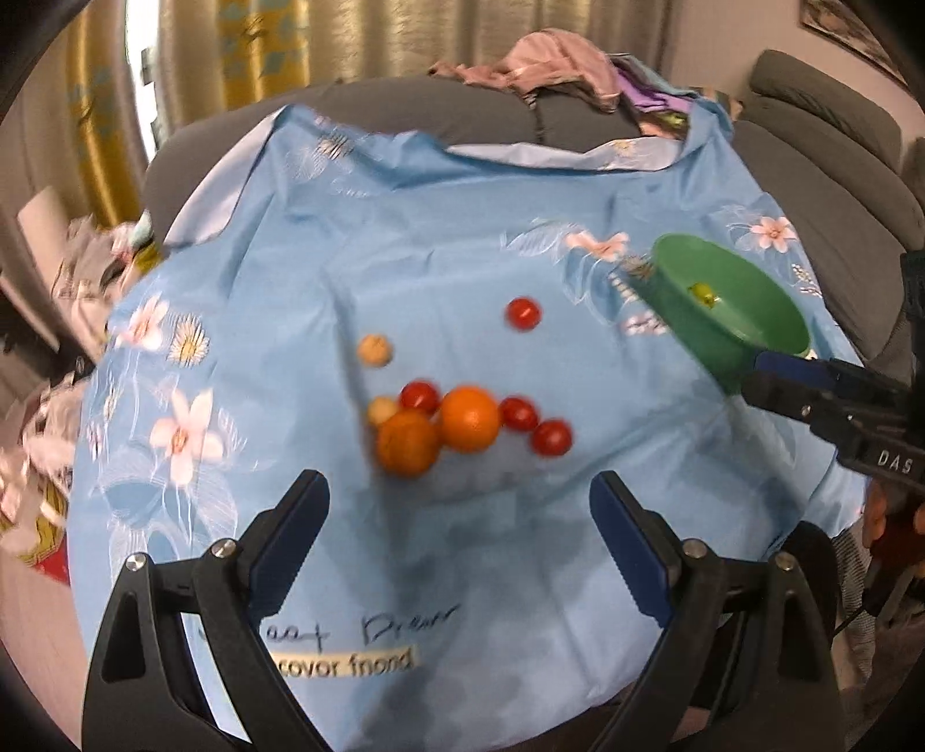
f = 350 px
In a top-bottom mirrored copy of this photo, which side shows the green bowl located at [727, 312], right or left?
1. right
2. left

1.

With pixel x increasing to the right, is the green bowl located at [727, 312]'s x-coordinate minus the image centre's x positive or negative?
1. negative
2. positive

2.

